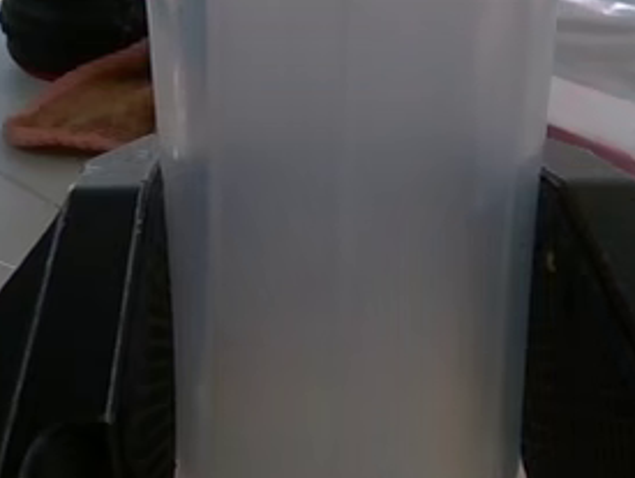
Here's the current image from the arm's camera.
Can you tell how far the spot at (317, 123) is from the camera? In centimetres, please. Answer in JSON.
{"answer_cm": 7.7}

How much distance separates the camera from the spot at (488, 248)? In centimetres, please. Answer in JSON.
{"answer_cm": 8.2}

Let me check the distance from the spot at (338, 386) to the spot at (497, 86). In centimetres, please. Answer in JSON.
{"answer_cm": 3.0}

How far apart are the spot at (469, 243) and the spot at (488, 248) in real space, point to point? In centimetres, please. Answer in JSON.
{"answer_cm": 0.2}

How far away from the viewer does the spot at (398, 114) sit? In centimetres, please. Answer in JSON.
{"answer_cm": 7.6}

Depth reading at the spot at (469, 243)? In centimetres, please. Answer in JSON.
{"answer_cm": 8.1}

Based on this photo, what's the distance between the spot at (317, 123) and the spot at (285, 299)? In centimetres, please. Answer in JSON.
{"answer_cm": 1.6}

